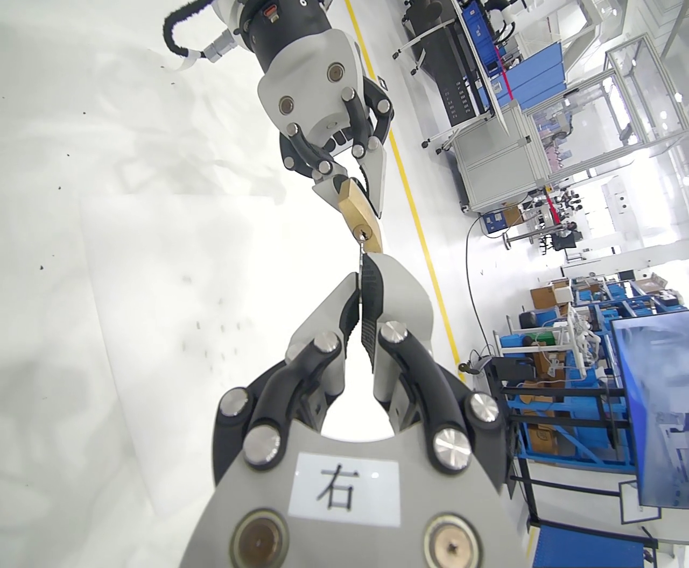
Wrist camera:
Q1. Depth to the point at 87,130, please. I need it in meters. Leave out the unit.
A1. 0.23

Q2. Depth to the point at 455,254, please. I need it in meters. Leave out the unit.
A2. 2.54

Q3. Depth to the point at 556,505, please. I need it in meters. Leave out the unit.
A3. 2.25

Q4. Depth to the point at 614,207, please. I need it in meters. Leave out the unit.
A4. 4.99

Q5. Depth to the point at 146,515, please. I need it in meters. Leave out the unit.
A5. 0.20

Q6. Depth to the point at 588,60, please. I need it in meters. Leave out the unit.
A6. 5.10

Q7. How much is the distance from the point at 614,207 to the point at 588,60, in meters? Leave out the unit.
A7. 3.41

